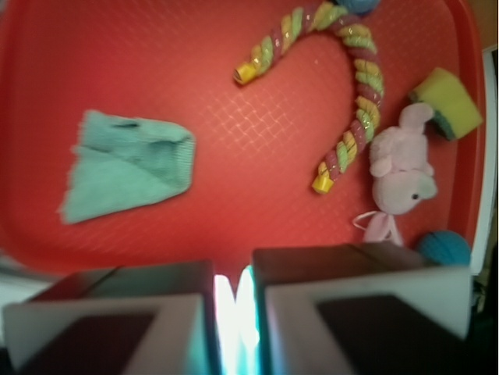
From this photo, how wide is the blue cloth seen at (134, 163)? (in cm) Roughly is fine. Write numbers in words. ten centimetres
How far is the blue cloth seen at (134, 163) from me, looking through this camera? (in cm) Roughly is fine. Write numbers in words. nineteen centimetres
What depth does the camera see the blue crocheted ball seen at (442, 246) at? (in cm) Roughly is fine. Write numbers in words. nineteen centimetres
